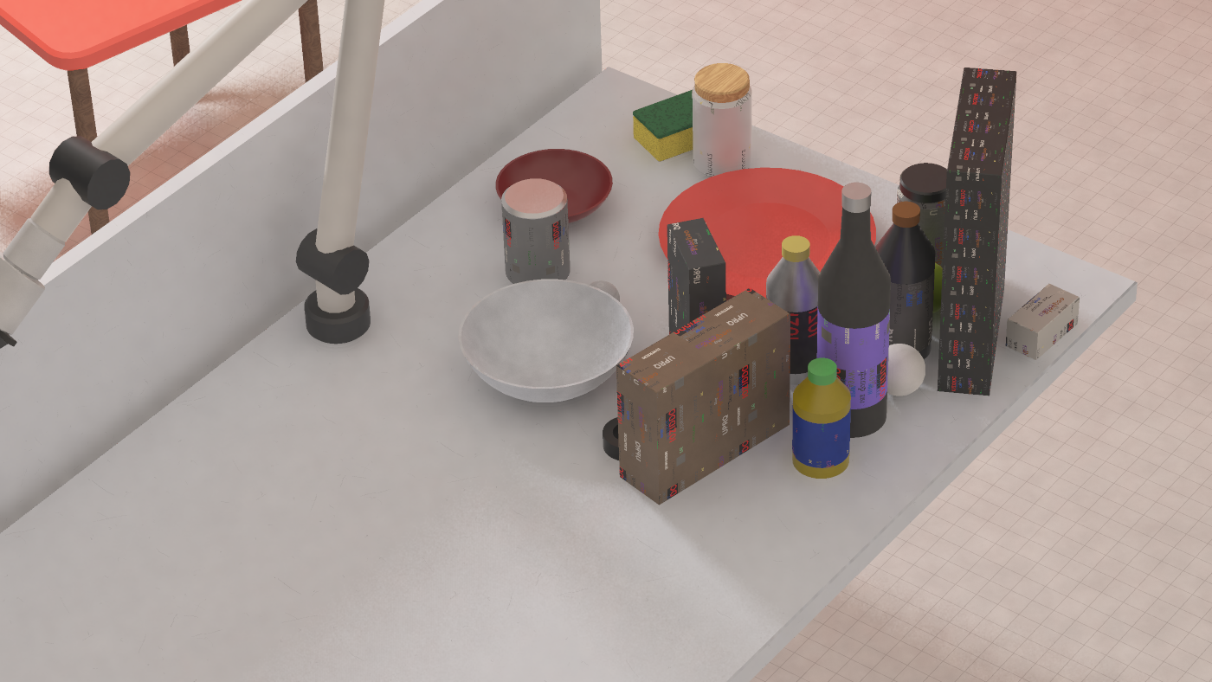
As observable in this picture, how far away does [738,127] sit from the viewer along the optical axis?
4063 mm

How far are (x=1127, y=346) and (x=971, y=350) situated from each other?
1.219 metres

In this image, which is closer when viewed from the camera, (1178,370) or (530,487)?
(530,487)

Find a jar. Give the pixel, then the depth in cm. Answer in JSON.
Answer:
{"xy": [722, 119], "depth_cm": 404.9}

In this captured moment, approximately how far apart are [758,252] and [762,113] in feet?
4.663

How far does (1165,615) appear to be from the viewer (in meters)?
4.491

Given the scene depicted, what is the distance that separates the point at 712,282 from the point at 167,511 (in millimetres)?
627

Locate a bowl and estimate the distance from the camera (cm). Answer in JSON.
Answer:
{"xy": [564, 171], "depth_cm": 410.6}

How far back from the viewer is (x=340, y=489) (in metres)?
3.694

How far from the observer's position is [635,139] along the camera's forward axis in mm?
4172

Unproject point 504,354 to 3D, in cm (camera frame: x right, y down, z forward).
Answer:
(-11.2, 1.5, 385.1)

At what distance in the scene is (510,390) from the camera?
374.3 centimetres

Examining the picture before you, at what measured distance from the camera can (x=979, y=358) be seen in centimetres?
375.5

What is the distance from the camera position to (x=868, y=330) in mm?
3648

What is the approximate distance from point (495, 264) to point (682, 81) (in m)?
1.523

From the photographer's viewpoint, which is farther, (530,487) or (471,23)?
(471,23)

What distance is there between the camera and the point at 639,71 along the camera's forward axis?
5.486m

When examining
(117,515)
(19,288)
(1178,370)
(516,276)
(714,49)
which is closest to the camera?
(19,288)

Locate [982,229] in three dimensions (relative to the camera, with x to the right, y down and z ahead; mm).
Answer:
(394, -116, 3647)
